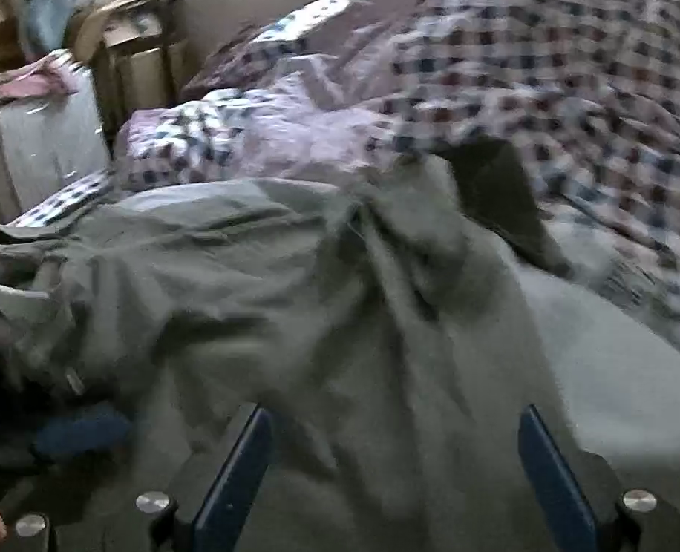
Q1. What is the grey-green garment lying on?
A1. It is lying on a bed with a pale sheet.

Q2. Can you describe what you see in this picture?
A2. A rumpled grey-green garment is spread on a bed in front of your gripper, with checkered bedding behind it and some household items at the upper left.

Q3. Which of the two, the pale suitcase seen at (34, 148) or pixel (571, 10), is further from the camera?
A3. The pale suitcase seen at (34, 148).

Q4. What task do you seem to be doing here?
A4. You seem to be handling a piece of clothing on a bed, perhaps to fold it or lay it out.

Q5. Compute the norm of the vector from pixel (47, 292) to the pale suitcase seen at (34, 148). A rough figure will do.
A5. 1107 mm.

